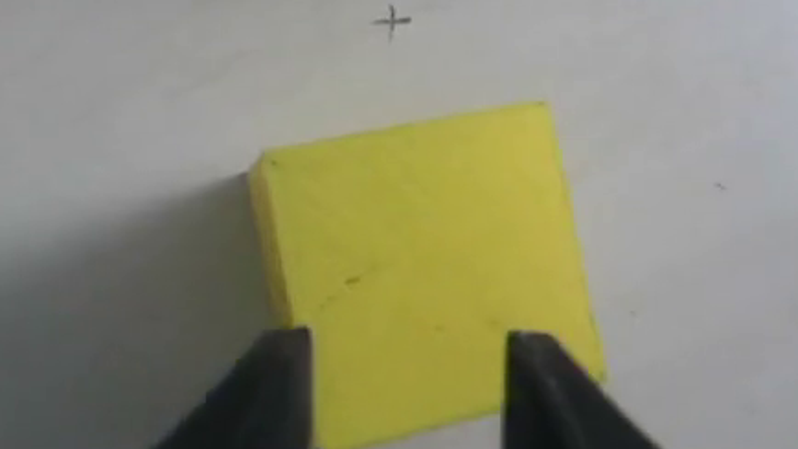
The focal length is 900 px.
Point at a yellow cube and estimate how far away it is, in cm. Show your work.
Location: (421, 241)
Edge pixels: (394, 127), (458, 418)
Apparent size = sqrt((458 - 394)^2 + (418 - 127)^2) = 298 px
Actual size ≈ 5.8 cm
Depth = focal length * actual size / apparent size = 900 * 5.8 / 298 = 17.5 cm
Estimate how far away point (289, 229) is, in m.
0.17
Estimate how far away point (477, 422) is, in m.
0.24
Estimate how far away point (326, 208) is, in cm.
17.5
